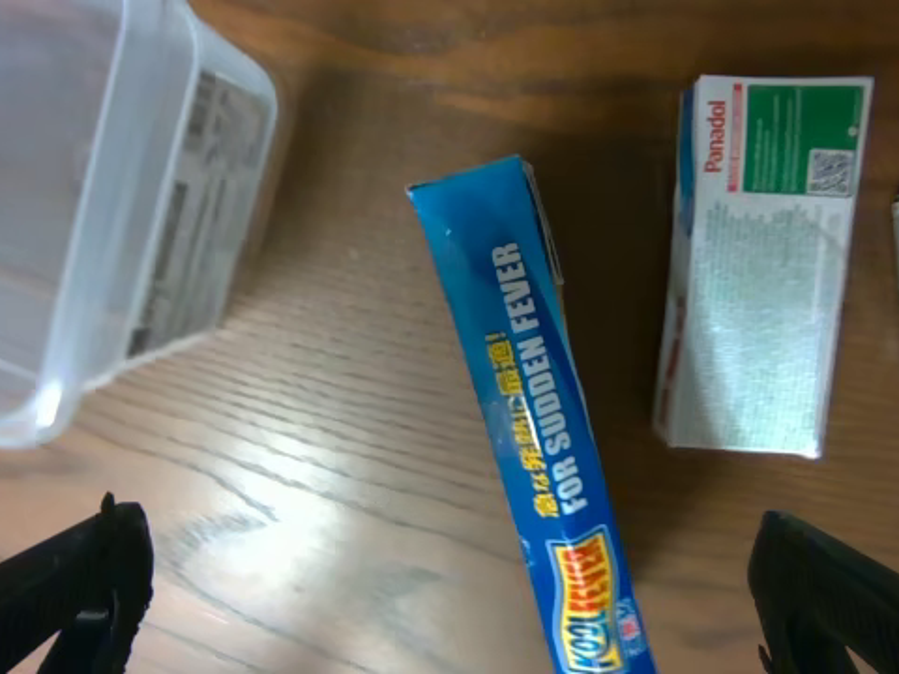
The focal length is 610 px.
**Question:** To aim straight at the white carton @ (774,131), how far up or down in the gripper's own frame should the gripper travel?
(A) down 5.1 centimetres
(B) up 5.1 centimetres
**Answer:** B

**Question:** how far ahead along the gripper direction is the white carton @ (774,131)
(A) 20.1 centimetres
(B) 12.1 centimetres
**Answer:** B

**Question:** Relative to where the hand is now, is the white carton @ (774,131) left or right?
(A) right
(B) left
**Answer:** A

